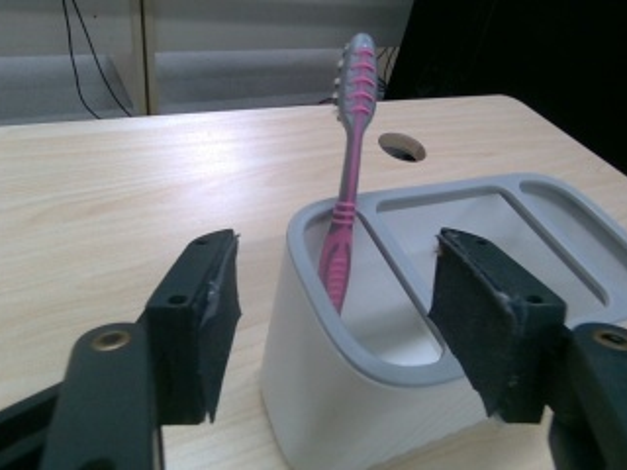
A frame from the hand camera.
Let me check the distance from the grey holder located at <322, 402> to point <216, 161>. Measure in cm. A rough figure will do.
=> Straight line: 25 cm.
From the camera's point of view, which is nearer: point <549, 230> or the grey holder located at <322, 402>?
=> The grey holder located at <322, 402>, by the look of it.
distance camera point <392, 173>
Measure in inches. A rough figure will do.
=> Depth: 15 in.
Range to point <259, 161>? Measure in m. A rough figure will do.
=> Depth: 0.36 m.
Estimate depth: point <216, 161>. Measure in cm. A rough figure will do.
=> Somewhere near 35 cm.
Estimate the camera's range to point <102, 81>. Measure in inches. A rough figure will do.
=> About 53 in from the camera.
